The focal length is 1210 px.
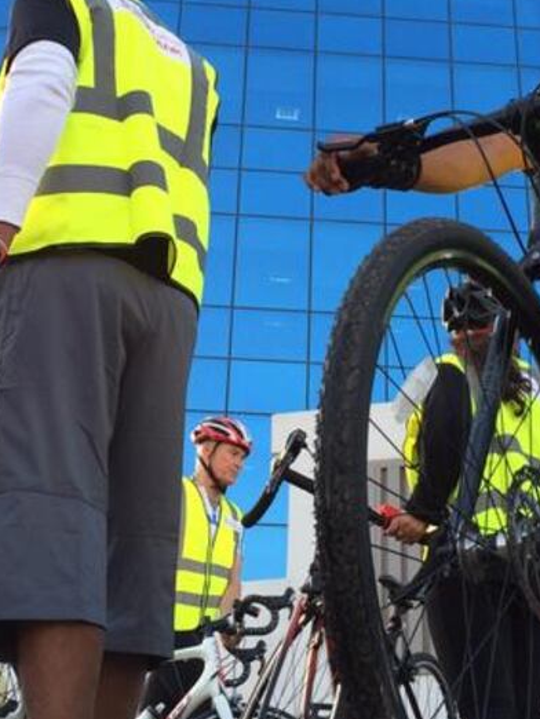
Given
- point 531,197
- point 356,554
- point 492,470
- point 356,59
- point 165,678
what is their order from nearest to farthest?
point 356,554 → point 492,470 → point 531,197 → point 165,678 → point 356,59

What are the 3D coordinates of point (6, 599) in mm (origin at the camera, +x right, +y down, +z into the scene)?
(-406, 367, 1935)

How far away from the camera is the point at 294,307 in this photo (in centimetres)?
2246

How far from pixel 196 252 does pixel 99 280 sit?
12.0 inches

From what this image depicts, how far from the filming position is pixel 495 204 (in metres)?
23.3

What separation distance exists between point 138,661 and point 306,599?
4.51 feet

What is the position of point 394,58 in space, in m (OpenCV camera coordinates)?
(2.61, -6.31, 24.89)

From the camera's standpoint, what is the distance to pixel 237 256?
22.9 m

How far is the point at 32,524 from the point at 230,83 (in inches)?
907

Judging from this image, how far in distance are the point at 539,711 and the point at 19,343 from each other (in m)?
1.35

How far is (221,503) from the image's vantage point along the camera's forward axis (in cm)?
568

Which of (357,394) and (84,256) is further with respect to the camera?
(84,256)

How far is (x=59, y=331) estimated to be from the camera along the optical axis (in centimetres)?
212

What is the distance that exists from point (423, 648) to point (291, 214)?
66.3 ft

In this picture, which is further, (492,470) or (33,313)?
(33,313)

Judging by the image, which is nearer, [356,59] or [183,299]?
[183,299]

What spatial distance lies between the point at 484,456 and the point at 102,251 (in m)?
0.83

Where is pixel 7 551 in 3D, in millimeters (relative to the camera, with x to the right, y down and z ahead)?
(-412, 299, 1968)

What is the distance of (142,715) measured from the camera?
4.67m

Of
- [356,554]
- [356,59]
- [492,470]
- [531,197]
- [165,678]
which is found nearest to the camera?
[356,554]

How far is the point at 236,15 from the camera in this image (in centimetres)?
2517

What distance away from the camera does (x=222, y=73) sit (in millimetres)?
24301

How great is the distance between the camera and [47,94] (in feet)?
7.21
